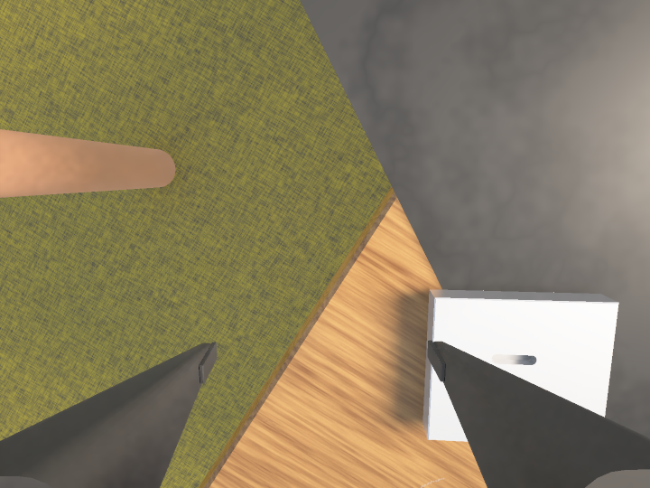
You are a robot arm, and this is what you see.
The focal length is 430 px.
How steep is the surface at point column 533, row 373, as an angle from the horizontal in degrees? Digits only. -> 0
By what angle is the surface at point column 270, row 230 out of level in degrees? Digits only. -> 0
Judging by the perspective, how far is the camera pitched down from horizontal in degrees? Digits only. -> 80
